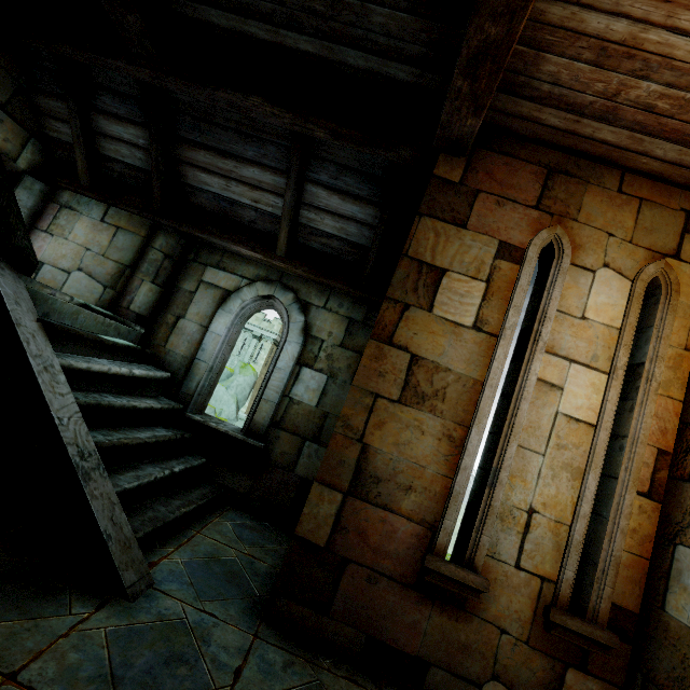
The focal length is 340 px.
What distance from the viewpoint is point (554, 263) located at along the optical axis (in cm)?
308

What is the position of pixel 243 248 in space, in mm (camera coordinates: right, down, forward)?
(-1405, -1331, 4758)

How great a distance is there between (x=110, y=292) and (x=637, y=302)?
6028mm

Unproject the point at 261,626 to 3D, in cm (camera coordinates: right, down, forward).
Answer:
(-61, 205, 251)

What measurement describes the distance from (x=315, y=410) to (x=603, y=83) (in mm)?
4231

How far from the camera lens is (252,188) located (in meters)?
4.48

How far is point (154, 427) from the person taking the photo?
4.03 metres

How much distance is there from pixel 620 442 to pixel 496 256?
1.86 meters

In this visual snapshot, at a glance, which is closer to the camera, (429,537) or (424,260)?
(429,537)

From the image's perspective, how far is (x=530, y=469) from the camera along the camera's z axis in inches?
108

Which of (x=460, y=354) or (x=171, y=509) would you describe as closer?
(x=460, y=354)

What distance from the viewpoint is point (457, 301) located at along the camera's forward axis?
3.04m

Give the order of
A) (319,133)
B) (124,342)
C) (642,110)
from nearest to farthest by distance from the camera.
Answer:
(642,110) → (319,133) → (124,342)

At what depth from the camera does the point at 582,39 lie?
243 cm

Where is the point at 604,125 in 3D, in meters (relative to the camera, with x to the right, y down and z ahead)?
(2.19, -1.86, 2.92)

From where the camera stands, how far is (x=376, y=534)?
269 centimetres

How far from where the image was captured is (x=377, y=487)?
9.05ft

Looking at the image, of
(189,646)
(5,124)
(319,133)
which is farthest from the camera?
(5,124)

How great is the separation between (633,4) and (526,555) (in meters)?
3.81

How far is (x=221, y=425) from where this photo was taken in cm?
466

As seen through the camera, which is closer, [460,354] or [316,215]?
[460,354]

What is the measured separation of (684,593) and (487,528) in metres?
1.25

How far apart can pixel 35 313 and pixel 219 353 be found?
214 cm
